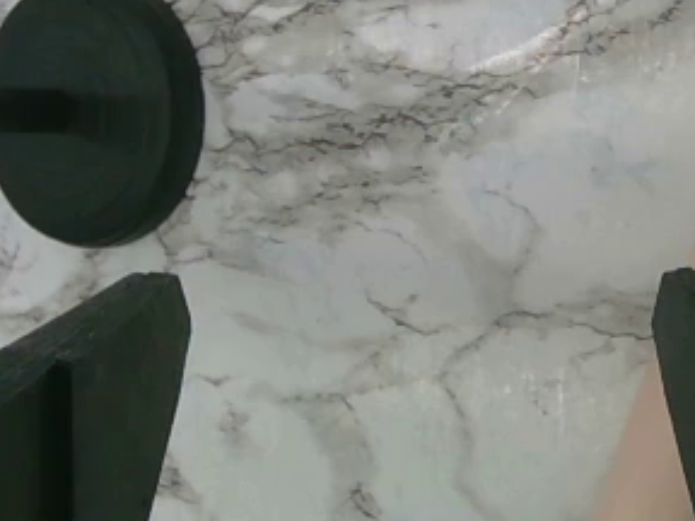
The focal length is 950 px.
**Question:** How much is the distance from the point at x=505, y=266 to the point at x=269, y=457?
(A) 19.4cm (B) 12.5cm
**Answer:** (B) 12.5cm

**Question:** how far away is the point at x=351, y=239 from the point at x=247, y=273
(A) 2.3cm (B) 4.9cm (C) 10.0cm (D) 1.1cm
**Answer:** (B) 4.9cm

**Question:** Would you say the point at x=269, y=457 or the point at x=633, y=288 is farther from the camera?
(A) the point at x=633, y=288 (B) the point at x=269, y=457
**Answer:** (B) the point at x=269, y=457

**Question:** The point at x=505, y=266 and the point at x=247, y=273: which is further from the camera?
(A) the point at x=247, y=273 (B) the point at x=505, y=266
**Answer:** (A) the point at x=247, y=273

